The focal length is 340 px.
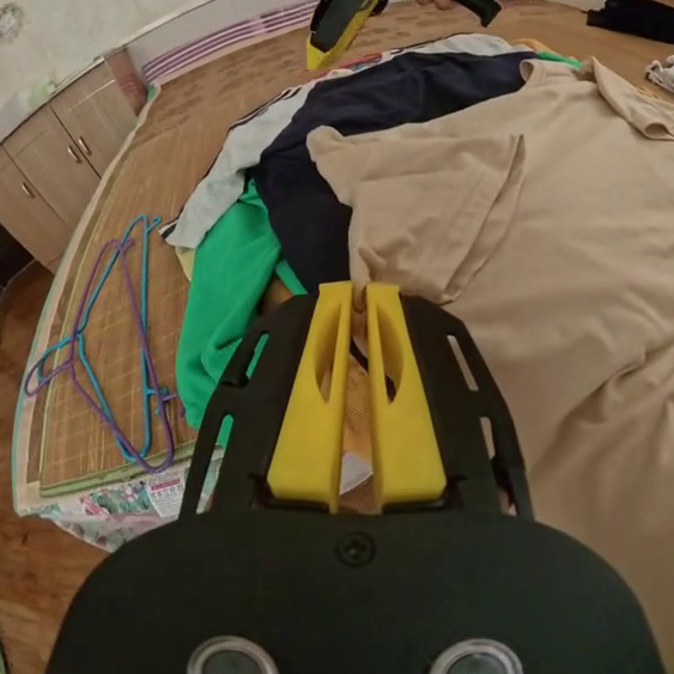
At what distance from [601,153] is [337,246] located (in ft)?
1.012

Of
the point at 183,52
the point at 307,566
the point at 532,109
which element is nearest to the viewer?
the point at 307,566

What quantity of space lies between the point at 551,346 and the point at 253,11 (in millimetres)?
2241

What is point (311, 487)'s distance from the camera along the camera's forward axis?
6.7 cm

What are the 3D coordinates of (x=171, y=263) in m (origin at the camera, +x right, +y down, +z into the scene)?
(-0.266, -0.109, 0.495)

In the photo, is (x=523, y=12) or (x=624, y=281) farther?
(x=523, y=12)

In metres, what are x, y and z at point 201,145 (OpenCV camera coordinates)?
(-0.361, -0.479, 0.739)

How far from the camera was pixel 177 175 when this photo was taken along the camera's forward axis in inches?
26.73

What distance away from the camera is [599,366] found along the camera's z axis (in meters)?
0.180

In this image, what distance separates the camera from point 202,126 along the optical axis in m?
0.833

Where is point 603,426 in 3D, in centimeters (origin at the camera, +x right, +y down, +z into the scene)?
(17.7, 6.8, 18.0)

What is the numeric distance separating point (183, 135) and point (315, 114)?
62.6 cm

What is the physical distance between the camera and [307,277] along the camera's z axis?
259mm

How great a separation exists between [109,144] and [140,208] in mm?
1261

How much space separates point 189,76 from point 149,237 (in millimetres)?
1527

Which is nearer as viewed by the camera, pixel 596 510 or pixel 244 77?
pixel 596 510

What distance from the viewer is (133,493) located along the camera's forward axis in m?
0.327

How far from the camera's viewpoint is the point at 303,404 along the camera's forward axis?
3.22 inches

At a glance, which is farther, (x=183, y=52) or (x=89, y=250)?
(x=183, y=52)

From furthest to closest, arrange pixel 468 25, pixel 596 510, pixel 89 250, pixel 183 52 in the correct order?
pixel 183 52 > pixel 468 25 > pixel 89 250 > pixel 596 510

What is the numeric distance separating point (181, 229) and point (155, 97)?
160.6 centimetres

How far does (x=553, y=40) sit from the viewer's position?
677 millimetres

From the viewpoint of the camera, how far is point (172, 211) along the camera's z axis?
586 millimetres
